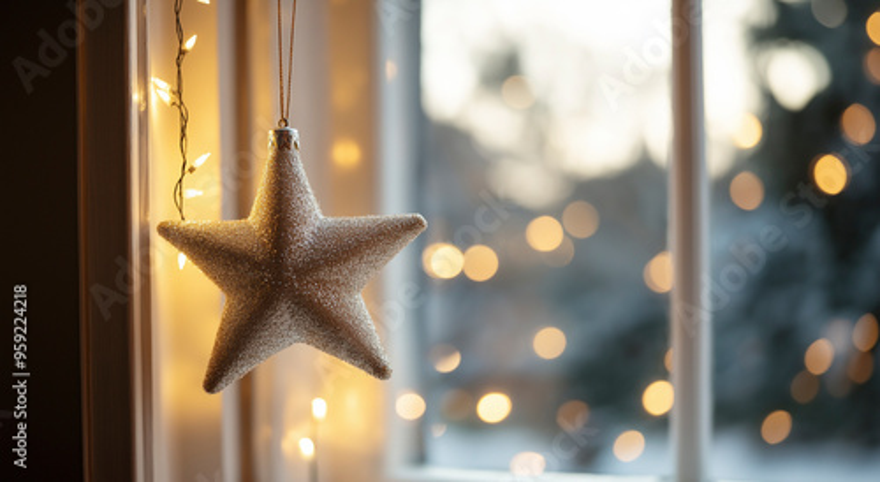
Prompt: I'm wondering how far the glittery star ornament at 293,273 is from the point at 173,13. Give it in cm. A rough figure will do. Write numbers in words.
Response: thirteen centimetres

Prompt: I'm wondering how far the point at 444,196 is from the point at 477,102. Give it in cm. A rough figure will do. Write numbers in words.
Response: five centimetres

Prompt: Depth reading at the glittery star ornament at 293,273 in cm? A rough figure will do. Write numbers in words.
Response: thirty-two centimetres

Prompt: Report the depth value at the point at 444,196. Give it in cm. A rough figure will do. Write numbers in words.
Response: forty-four centimetres

